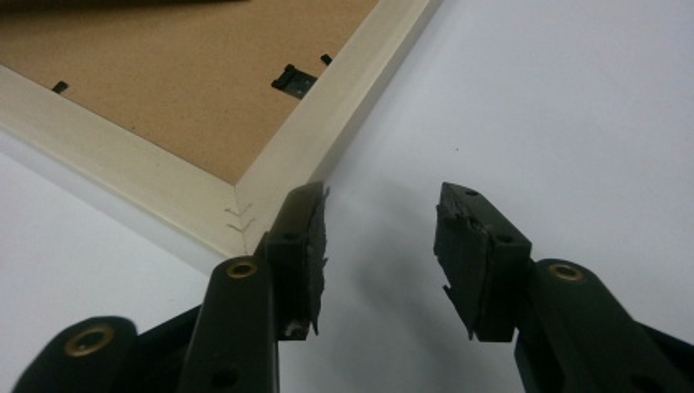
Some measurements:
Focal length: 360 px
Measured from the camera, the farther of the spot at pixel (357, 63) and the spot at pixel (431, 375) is the spot at pixel (357, 63).
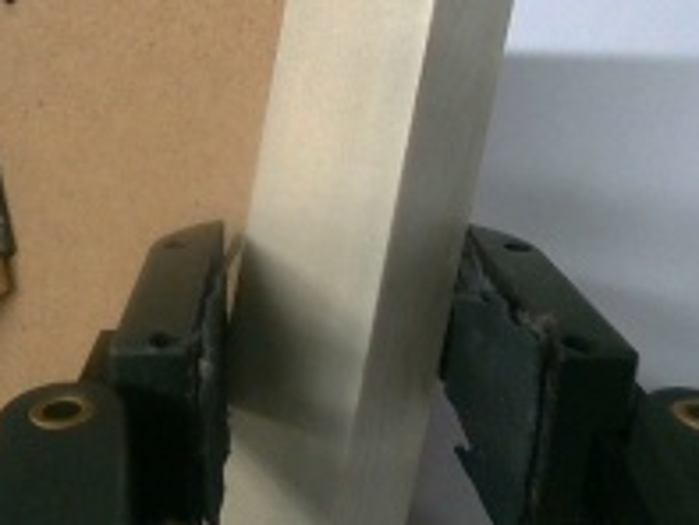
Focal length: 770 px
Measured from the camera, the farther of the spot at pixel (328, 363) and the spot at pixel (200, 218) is the spot at pixel (200, 218).
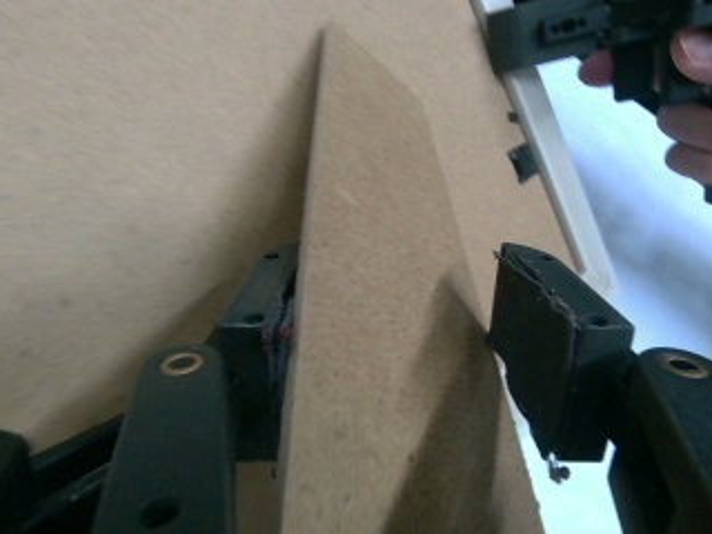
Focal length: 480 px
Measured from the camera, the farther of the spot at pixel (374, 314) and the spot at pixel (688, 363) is the spot at pixel (374, 314).
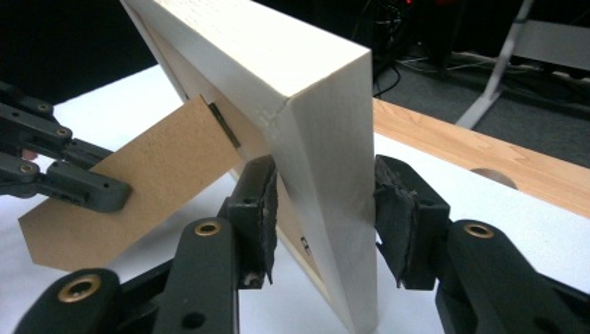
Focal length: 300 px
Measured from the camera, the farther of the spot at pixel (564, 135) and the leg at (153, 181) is the spot at pixel (564, 135).
